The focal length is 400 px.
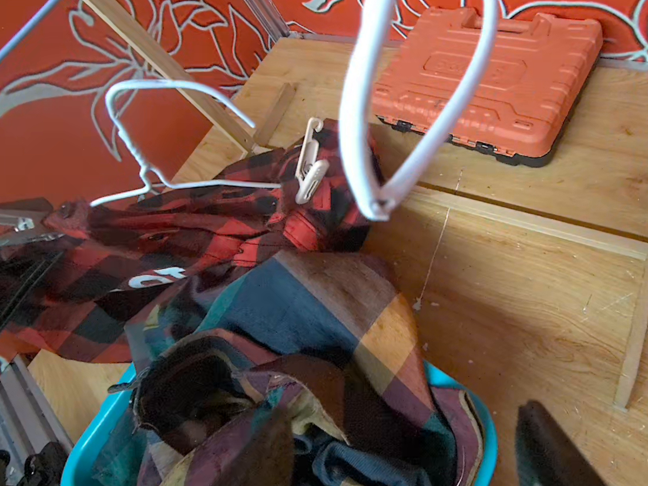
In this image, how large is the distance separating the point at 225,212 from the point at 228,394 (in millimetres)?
189

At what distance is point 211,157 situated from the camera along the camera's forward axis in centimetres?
78.4

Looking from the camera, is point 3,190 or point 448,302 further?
point 3,190

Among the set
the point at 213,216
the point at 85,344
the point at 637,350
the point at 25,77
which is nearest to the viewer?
the point at 637,350

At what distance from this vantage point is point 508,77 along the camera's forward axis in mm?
432

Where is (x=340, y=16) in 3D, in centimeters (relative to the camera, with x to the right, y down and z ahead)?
(3.4, -40.6, 73.3)

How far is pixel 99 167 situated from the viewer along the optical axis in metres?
0.779

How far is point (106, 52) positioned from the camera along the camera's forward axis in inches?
28.43

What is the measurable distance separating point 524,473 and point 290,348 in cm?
27.1

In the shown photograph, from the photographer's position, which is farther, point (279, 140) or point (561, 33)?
point (279, 140)

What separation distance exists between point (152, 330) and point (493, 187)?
0.376 m

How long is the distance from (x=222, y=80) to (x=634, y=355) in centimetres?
84.1

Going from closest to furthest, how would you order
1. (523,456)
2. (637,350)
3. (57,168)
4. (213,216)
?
(523,456), (637,350), (213,216), (57,168)

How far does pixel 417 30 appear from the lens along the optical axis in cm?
55.5

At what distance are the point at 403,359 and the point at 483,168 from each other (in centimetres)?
27.2

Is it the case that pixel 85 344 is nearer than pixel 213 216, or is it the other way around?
pixel 85 344

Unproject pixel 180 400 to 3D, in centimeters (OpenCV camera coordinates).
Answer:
(-9.8, 10.4, 32.9)

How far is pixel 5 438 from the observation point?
0.715 m

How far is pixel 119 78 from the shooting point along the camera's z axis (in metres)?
0.749

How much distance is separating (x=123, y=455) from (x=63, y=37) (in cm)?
57.6

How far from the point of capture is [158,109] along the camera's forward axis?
0.805 meters

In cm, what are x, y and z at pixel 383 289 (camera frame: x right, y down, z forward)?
(5.2, 3.5, 33.3)

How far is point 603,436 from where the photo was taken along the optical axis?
1.000ft
